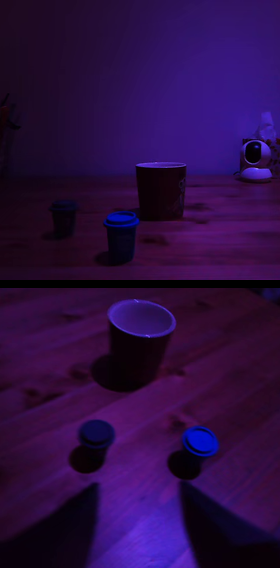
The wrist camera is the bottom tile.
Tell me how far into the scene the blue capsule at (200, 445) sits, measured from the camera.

Roughly 10.8 inches.

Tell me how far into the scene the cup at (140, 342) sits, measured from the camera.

Roughly 12.3 inches.

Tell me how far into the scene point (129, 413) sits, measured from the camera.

Roughly 13.4 inches.

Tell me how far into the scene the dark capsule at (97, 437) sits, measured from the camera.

Roughly 10.2 inches.

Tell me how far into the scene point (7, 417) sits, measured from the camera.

Roughly 12.1 inches.

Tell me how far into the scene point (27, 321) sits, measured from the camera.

Roughly 17.0 inches.

